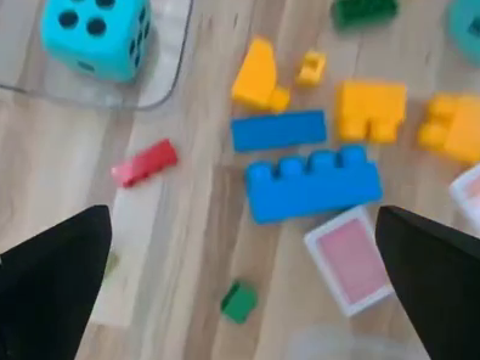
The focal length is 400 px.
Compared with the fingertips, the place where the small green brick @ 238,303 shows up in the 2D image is lower.
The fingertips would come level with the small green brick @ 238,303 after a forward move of 20.5 centimetres.
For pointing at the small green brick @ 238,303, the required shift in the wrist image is down.
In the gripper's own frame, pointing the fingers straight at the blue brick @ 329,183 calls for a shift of 10.4 centimetres right and 10.1 centimetres down.
